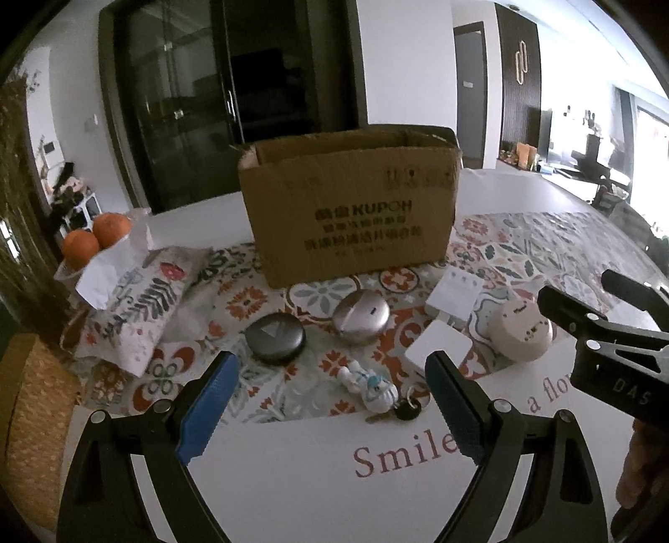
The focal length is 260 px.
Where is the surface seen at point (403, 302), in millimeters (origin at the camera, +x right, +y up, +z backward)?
(79, -20, -275)

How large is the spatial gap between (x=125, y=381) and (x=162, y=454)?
26.7cm

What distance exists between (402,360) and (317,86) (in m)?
1.65

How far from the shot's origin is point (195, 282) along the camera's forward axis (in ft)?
1.11

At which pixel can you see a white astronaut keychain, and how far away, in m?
(372,386), 0.179 m

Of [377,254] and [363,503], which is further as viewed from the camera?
[377,254]

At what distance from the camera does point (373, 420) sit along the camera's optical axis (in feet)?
0.59

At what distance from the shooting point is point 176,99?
1036 millimetres

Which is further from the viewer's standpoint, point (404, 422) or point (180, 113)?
point (180, 113)

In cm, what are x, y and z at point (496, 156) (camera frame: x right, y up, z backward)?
(183.9, 141.7, -217.0)

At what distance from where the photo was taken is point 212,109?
1139 mm

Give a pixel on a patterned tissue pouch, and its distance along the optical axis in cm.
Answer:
(138, 300), 23.4 cm

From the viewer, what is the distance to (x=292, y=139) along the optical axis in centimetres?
31.5

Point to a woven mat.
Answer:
(34, 418)

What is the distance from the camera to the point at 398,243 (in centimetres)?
28.8

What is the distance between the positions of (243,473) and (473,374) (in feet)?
0.70

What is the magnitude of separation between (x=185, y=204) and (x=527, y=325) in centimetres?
187.4

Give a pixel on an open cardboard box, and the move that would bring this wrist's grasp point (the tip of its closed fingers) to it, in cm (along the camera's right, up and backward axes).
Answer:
(351, 204), offset (2.0, 11.4, -11.6)

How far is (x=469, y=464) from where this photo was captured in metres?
0.14

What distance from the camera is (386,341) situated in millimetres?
239

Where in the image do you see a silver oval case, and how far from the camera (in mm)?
[361,315], 230 mm

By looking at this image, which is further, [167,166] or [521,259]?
[167,166]

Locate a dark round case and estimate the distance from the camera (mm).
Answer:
(275, 338), 222 mm
